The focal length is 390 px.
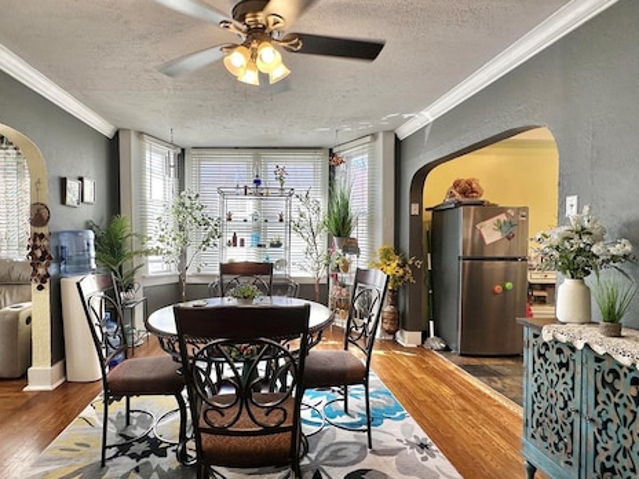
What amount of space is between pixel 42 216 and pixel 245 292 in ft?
6.26

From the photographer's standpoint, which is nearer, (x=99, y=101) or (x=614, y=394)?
(x=614, y=394)

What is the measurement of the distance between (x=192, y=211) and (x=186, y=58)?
3.25m

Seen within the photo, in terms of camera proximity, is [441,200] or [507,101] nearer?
[507,101]

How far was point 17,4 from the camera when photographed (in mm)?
1914

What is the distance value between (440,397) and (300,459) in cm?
145

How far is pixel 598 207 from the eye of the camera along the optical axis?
2248 millimetres

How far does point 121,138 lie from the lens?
4.41 metres

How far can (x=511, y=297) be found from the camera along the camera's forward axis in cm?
434

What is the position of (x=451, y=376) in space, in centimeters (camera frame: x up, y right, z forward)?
(-124, 115, 368)

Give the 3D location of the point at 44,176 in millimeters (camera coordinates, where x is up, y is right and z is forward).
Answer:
(518, -2274, 3003)

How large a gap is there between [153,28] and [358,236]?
355cm

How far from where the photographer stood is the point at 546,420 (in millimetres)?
2068

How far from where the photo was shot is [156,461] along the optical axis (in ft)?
6.89

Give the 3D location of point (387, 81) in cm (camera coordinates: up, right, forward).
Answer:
(125, 52, 325)

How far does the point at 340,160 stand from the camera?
15.5ft

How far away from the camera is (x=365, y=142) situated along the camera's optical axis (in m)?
4.98

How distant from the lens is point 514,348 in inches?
171

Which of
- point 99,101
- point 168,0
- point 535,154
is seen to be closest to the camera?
point 168,0

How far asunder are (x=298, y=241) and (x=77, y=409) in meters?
3.40

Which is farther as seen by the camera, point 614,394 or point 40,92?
point 40,92

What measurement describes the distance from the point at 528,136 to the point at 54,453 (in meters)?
5.42

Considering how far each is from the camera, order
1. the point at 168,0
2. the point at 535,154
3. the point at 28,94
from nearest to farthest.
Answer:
1. the point at 168,0
2. the point at 28,94
3. the point at 535,154
